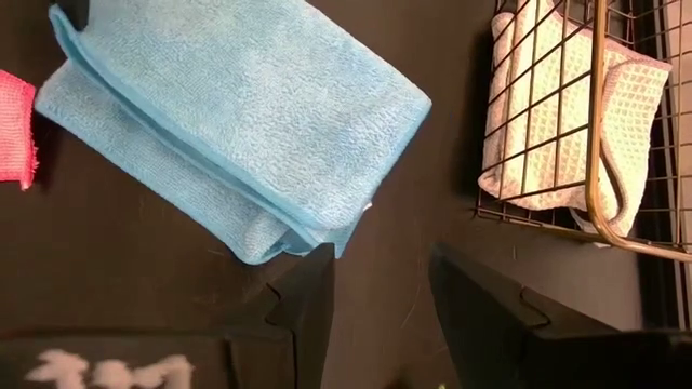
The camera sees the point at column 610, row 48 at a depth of 31.5 cm.
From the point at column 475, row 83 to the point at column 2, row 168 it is 31.9 cm.
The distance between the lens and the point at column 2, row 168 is 18.5 cm.
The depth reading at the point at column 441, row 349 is 25.5 cm.
